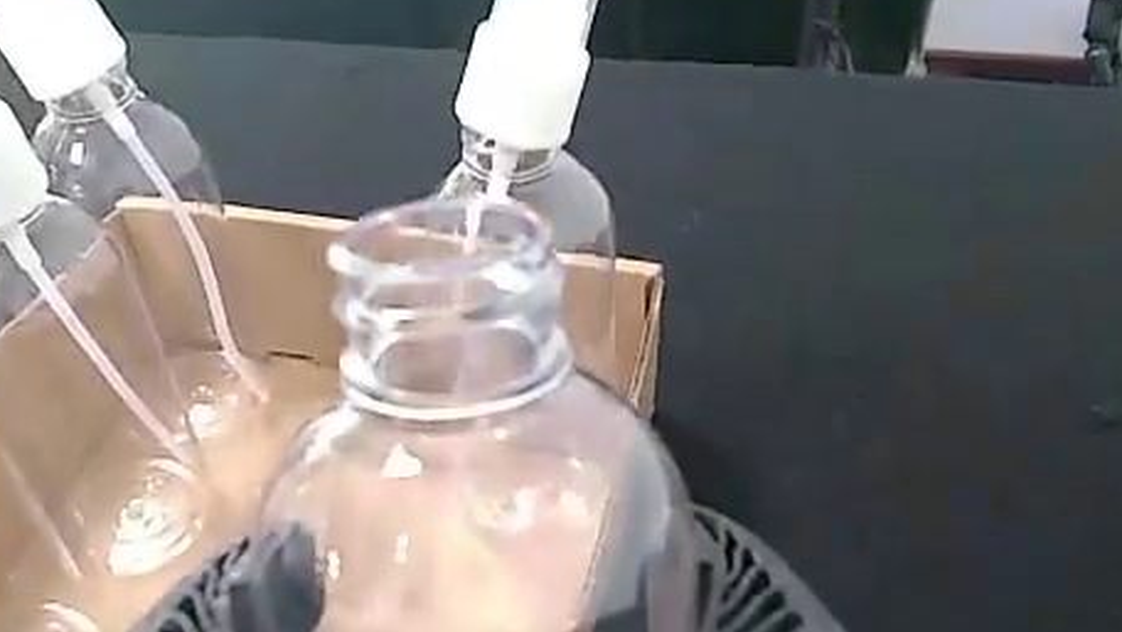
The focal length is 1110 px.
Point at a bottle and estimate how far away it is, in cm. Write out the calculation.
Location: (493, 512)
Edge pixels: (308, 574), (695, 574)
Size in pixels = 695 - 308 = 387 px
Actual size ~ 3.8 cm
Distance = focal length * actual size / size in pixels = 1110 * 3.8 / 387 = 10.9 cm
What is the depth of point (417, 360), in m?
0.104
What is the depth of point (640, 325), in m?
0.268
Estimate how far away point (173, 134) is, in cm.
25.9
